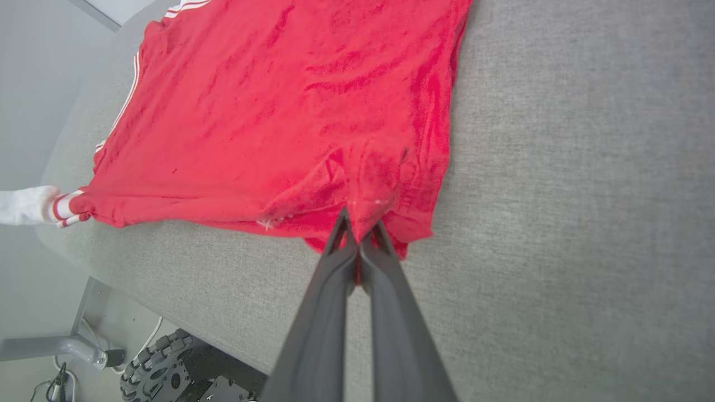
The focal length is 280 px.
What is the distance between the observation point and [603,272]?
4.83 inches

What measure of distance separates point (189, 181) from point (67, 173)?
32.6 centimetres

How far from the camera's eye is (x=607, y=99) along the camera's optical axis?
13.5 centimetres

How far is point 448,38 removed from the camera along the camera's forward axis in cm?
17.4

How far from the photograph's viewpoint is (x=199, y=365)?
0.458 metres

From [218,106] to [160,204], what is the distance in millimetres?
106

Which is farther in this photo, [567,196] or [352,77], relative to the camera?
[352,77]

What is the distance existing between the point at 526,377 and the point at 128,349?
1.024m

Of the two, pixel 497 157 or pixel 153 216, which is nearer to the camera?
pixel 497 157

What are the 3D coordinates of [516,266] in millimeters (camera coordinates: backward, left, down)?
(-137, -82, 34)

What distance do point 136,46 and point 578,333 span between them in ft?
2.090

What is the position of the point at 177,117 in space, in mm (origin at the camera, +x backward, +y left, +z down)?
(-287, 190, -87)

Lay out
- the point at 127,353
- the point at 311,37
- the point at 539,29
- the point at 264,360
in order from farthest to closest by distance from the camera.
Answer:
the point at 127,353 > the point at 311,37 > the point at 264,360 > the point at 539,29

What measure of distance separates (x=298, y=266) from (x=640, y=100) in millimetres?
217

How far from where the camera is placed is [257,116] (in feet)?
0.765

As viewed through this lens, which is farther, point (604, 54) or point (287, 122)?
point (287, 122)

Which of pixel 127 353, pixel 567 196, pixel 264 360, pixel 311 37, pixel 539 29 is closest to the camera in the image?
pixel 567 196

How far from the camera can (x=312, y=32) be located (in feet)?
0.738

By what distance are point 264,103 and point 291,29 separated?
0.072m

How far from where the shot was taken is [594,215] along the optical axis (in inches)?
5.03

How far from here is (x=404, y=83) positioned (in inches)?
6.98

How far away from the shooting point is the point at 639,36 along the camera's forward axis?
13.6 centimetres

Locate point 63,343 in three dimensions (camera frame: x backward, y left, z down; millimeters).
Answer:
(-737, 845, 422)
